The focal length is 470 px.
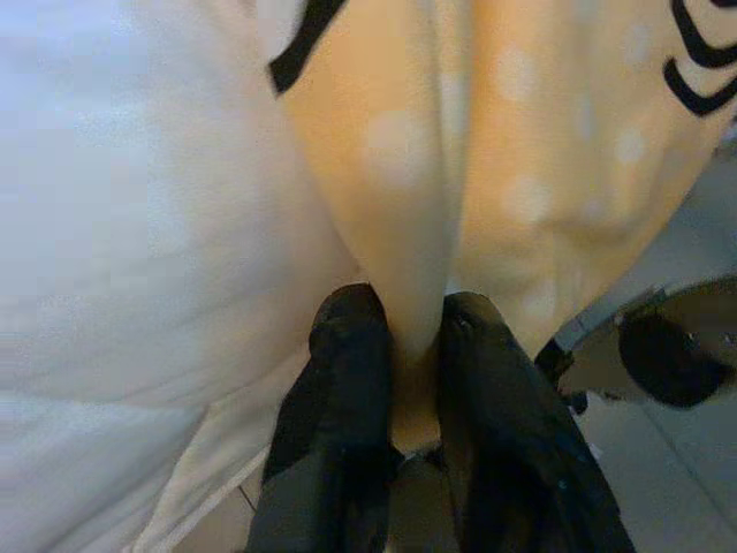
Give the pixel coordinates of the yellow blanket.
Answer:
[461, 174]

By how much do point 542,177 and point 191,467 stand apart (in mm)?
117

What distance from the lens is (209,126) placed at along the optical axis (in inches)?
3.74

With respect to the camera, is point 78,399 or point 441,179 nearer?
point 441,179

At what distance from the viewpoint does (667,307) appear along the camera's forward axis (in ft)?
1.225

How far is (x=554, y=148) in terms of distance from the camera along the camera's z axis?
105 mm

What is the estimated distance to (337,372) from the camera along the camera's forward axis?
0.065 metres

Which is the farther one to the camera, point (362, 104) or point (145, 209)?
point (145, 209)

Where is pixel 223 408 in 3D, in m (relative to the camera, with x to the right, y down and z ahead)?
(-0.039, 0.033, 0.122)

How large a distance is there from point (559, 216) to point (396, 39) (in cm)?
6.4

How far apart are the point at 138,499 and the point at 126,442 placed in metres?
0.025

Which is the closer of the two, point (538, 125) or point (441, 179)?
point (441, 179)

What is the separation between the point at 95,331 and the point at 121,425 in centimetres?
2.6

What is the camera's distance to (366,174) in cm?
6.6

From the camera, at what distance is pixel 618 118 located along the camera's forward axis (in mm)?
124

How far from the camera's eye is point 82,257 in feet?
0.293

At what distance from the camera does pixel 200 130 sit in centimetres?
9.5

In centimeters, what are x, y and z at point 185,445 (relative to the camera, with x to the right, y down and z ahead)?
(-4.9, 4.4, 12.4)
